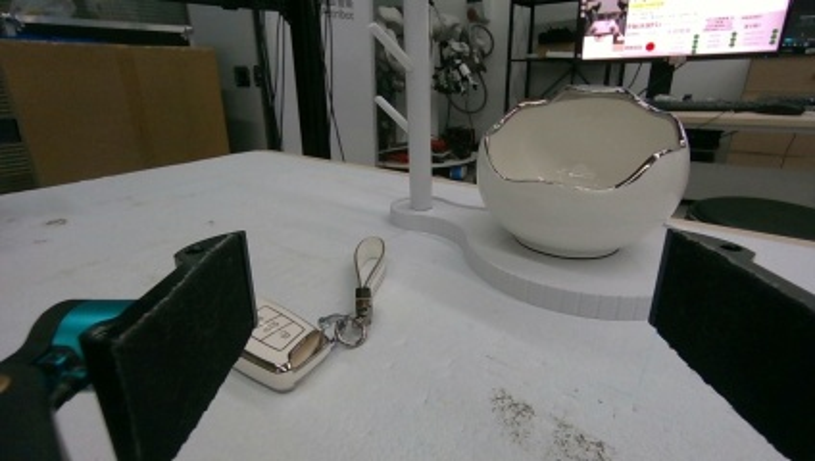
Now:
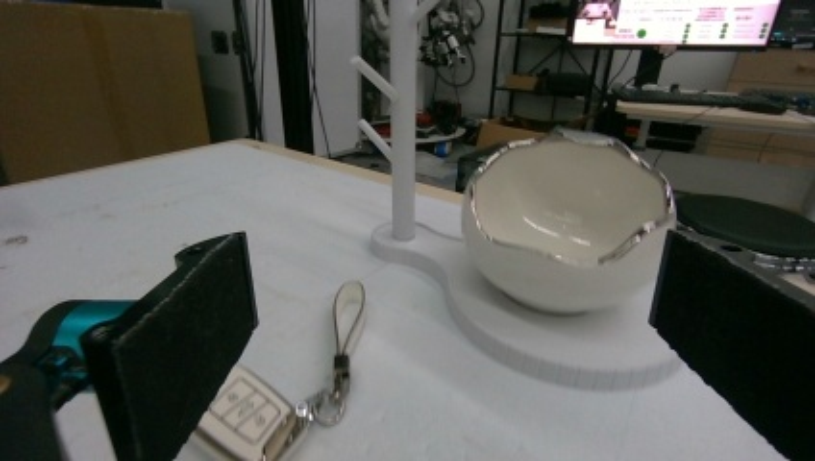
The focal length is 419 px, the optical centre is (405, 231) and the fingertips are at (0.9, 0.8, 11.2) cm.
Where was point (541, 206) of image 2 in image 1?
[554, 161]
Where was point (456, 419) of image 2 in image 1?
[478, 342]
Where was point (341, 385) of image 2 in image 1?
[363, 313]
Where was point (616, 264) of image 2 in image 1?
[629, 187]
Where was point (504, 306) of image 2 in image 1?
[523, 253]
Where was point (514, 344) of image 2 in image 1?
[534, 280]
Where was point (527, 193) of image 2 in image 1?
[541, 149]
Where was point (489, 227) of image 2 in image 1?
[502, 170]
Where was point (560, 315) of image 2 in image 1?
[578, 260]
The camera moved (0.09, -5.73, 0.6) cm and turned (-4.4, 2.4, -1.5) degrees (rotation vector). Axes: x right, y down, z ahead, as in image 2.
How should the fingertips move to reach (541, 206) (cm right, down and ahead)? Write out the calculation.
In image 1: (554, 161)
Lens distortion: small
Corrected for the turn = (554, 161) rotated by (4.4, -2.4, 1.5) degrees = (539, 132)
Disparity in y = 132 - 206 = -74 px
Pixels from centre = 132 - 231 = -99 px
Depth = (focal length * move down - pixels from centre * move ahead) / disparity = (419 * (-5.73) - (-99) * 0.6) / (-74) = (-2400.87 - (-59.4)) / (-74) = -2341.47 / (-74) = 31.6 cm
Right of the camera = (x - centre x) * depth / focal length = (541 - 405) * 31.6 / 419 = 10.3 cm
Down from the camera = (y - centre y) * depth / focal length = (206 - 231) * 31.6 / 419 = -1.9 cm
Offset = (right, down, depth) - fingertips = (10.3, -1.9, 31.6) - (0.9, 0.8, 11.2) = (9.4, -2.7, 20.4) cm
Between the fingers? no
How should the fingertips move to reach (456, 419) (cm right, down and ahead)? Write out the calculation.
In image 1: (478, 342)
Lens distortion: small
Corrected for the turn = (478, 342) rotated by (4.4, -2.4, 1.5) degrees = (456, 309)
Disparity in y = 309 - 419 = -110 px
Pixels from centre = 309 - 231 = 78 px
Depth = (focal length * move down - pixels from centre * move ahead) / disparity = (419 * (-5.73) - 78 * 0.6) / (-110) = (-2400.87 - 46.8) / (-110) = -2447.67 / (-110) = 22.3 cm
Right of the camera = (x - centre x) * depth / focal length = (456 - 405) * 22.3 / 419 = 2.7 cm
Down from the camera = (y - centre y) * depth / focal length = (419 - 231) * 22.3 / 419 = 10.0 cm
Offset = (right, down, depth) - fingertips = (2.7, 10.0, 22.3) - (0.9, 0.8, 11.2) = (1.8, 9.2, 11.1) cm
Between the fingers? no
